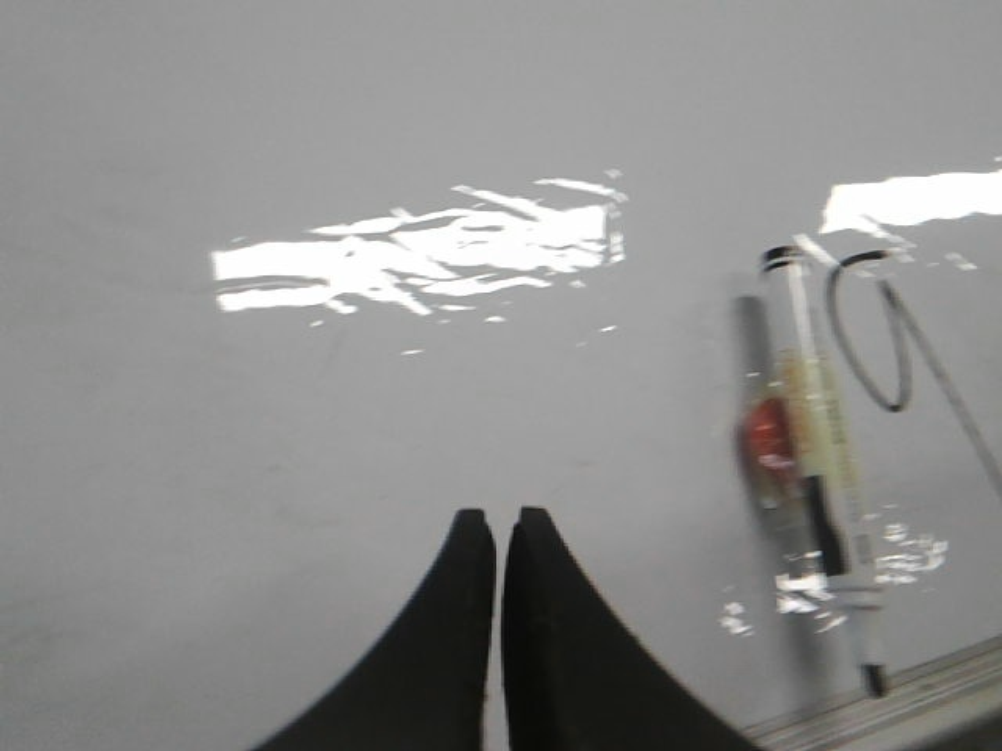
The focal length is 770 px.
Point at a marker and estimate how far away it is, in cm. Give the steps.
Location: (805, 382)
Edge pixels: (769, 251), (882, 695)
Apparent span = sqrt((882 - 769)**2 + (695 - 251)**2) = 458 px
Actual span ~ 14.1 cm
Distance from the camera = focal length * actual span / apparent span = 770 * 14.1 / 458 = 23.7 cm
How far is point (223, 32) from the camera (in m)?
0.256
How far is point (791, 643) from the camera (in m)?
0.232
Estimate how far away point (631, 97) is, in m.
0.300
